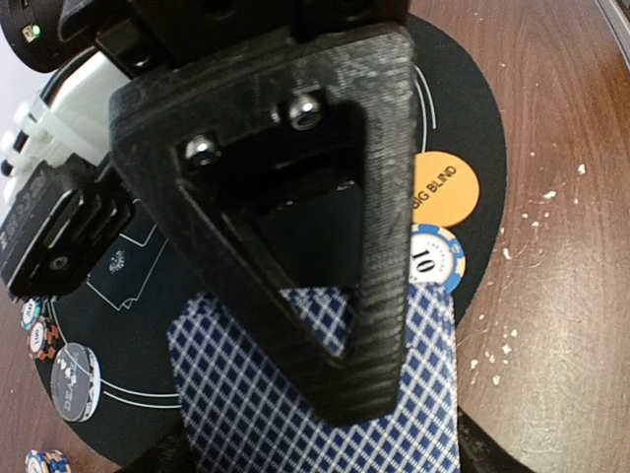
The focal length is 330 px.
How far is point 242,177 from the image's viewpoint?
0.233 feet

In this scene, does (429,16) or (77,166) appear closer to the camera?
(77,166)

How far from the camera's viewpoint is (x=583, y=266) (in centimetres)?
13.3

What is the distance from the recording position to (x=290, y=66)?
0.05 meters

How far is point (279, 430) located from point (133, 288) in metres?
0.19

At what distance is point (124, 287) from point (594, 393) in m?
0.29

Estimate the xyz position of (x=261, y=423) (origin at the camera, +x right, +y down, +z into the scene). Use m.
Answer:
(-0.013, 0.038, 0.064)

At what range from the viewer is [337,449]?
0.06 m

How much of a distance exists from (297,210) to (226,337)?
5.19 inches

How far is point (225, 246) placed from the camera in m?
0.06

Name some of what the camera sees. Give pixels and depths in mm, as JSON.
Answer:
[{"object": "orange disc", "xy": [443, 192], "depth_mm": 166}]

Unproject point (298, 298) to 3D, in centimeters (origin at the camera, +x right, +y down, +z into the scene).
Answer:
(-0.6, 1.1, 7.2)

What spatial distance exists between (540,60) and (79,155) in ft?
0.97

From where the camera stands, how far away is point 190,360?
0.219 feet

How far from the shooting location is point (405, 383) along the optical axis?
6.4 centimetres

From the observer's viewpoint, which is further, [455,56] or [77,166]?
[455,56]

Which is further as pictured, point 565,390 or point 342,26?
point 565,390

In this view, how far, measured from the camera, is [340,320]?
0.225ft
